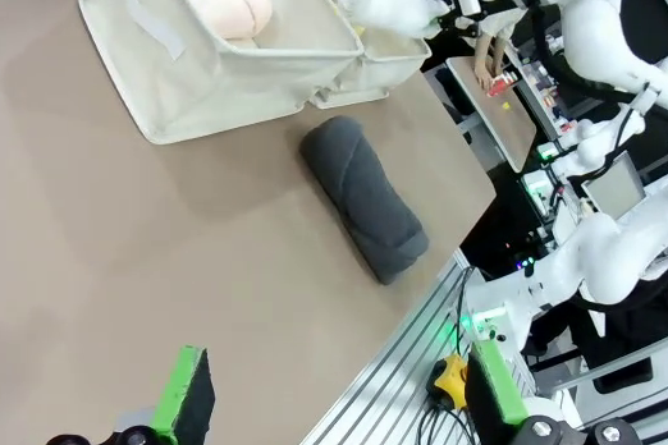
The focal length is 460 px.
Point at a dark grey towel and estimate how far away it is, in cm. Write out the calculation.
Location: (387, 232)
Edges: (321, 125), (408, 266)
Size in the image = √((408 - 321)² + (266 - 125)²) = 166 px
True size ≈ 20.6 cm
Distance = focal length × true size / size in the image = 460 × 20.6 / 166 = 57.1 cm
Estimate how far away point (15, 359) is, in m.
0.259
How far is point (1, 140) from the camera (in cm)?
31.4
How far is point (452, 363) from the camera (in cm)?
82.8
